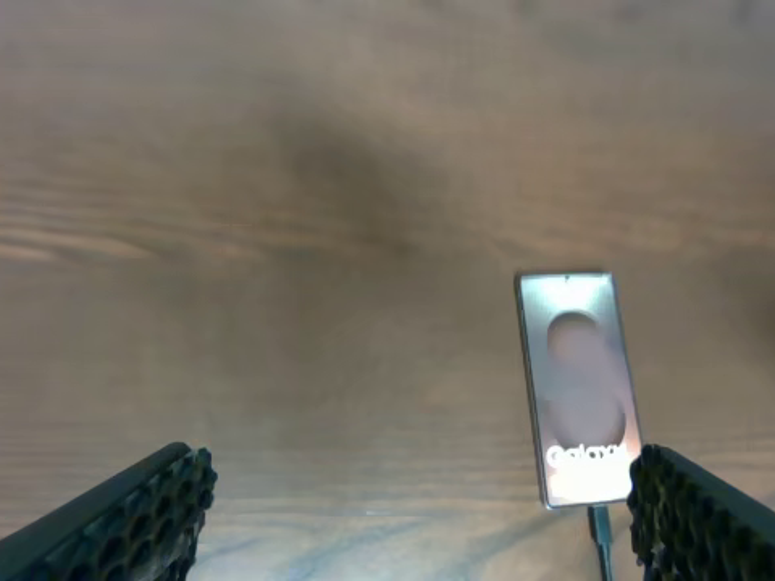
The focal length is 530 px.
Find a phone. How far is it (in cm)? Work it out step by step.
Position in the image: (585, 422)
Endpoints: (567, 273), (594, 502)
Span in pixels = sqrt((594 - 567)**2 + (502 - 273)**2) = 231 px
Real span ~ 16.3 cm
Depth = focal length * real span / span in pixels = 530 * 16.3 / 231 = 37.4 cm
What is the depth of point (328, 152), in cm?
40.1
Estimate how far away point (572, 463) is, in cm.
35.8
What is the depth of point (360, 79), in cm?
42.6
